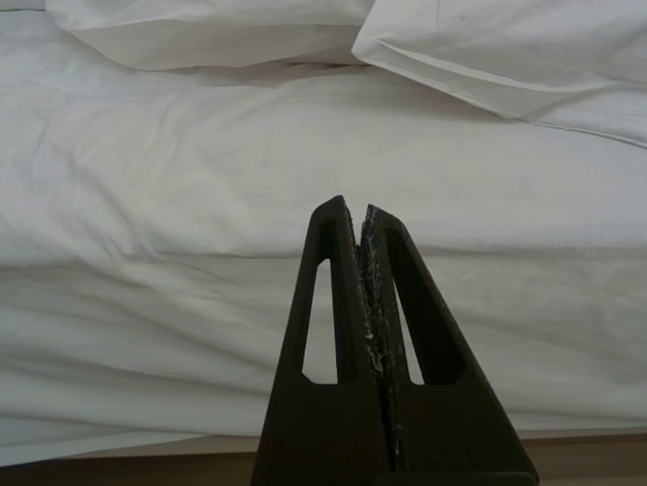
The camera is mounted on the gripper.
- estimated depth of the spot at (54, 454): 481 mm
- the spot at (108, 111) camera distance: 423 mm
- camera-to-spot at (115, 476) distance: 772 mm
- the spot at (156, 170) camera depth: 381 mm
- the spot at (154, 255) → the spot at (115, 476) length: 557 mm
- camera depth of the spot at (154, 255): 367 mm
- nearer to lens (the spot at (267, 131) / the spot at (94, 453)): the spot at (267, 131)
